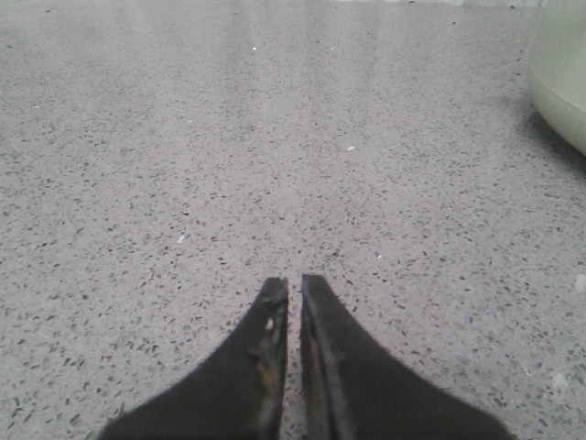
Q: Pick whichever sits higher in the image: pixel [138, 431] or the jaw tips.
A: The jaw tips.
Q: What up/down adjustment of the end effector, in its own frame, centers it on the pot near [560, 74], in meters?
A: 0.050 meters up.
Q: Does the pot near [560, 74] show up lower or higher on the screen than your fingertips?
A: Higher.
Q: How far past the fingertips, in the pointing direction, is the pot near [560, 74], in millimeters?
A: Roughly 149 millimeters.
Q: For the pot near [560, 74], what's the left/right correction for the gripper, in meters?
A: 0.143 meters right.
